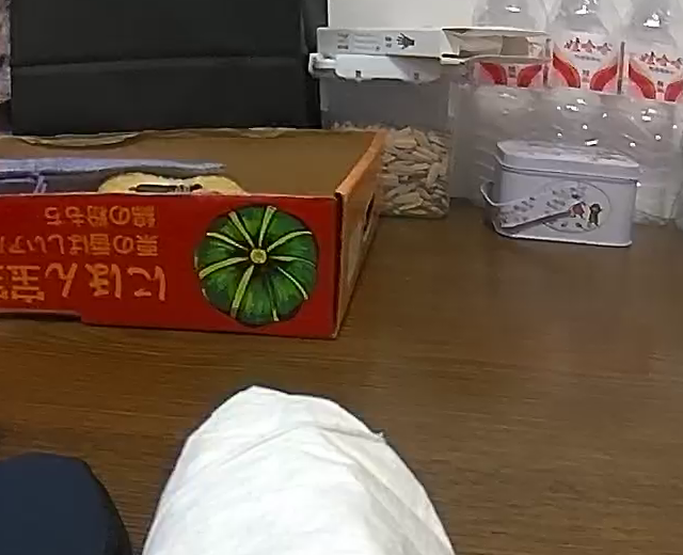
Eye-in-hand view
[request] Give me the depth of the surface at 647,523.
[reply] The surface at 647,523 has a depth from the camera of 240 millimetres.
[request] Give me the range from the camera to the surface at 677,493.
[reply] In this image, the depth of the surface at 677,493 is roughly 259 millimetres.
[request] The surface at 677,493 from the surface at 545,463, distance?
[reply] A straight line from the surface at 677,493 to the surface at 545,463 would be 50 millimetres long.
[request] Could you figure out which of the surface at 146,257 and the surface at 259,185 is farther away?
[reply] Given the surface at 146,257 and the surface at 259,185, the farther one from the lens is the surface at 259,185.
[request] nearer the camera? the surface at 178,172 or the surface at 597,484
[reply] Checking the surface at 178,172 against the surface at 597,484, the one with less depth is the surface at 597,484.
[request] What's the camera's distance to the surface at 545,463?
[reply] The camera's distance to the surface at 545,463 comes out to 276 millimetres.
